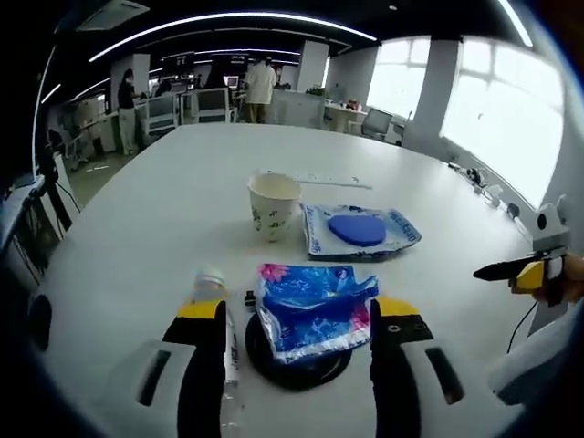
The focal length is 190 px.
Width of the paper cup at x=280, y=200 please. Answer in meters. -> 0.060
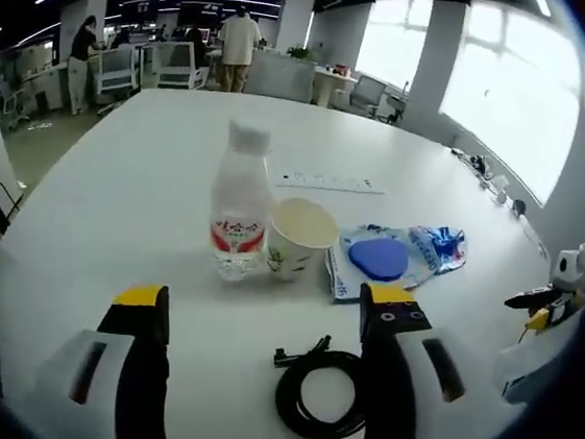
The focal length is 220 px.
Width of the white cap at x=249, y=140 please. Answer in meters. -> 0.018
